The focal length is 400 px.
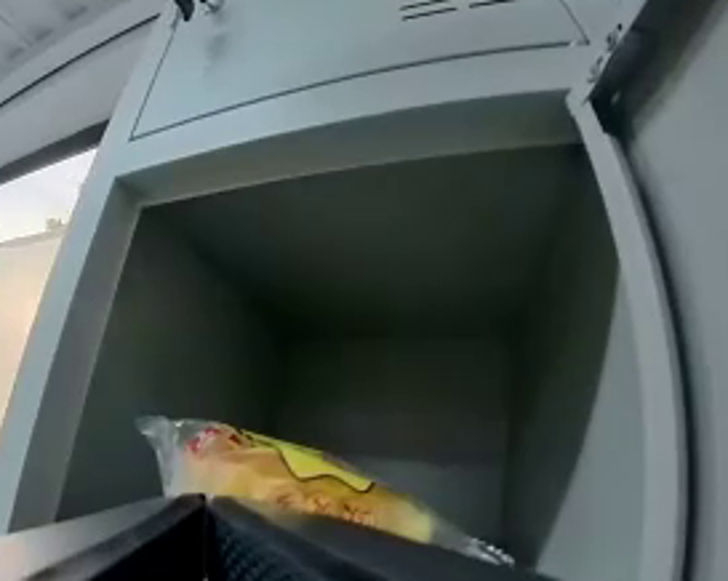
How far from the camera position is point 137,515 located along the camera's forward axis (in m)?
0.081

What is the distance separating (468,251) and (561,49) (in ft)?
0.537

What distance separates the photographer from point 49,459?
0.148m

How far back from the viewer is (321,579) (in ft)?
0.218

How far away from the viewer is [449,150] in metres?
0.188

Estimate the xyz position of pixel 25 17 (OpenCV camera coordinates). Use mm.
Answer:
(-1363, -1253, 1132)

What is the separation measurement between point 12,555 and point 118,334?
17.7cm

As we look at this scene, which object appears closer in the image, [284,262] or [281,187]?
[281,187]

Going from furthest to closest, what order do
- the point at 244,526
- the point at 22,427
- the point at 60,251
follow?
the point at 60,251
the point at 22,427
the point at 244,526

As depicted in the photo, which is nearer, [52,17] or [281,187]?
[281,187]

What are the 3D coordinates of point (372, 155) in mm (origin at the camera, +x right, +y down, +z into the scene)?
(6, -64, 193)

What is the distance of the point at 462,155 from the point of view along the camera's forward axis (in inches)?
8.54

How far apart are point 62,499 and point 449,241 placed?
29.2cm

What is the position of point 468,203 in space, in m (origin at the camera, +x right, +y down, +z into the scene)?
(0.065, -0.052, 0.256)

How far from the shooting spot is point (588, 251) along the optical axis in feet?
0.744

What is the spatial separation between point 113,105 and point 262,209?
5.753ft

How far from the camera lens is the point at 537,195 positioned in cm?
25.4

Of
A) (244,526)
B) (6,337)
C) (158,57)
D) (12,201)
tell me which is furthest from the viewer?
(12,201)

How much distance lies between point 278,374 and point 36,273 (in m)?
1.406

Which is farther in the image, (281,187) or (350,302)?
(350,302)

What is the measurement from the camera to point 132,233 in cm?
21.4

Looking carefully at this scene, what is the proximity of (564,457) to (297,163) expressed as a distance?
0.250m

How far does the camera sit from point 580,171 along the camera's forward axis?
0.733ft
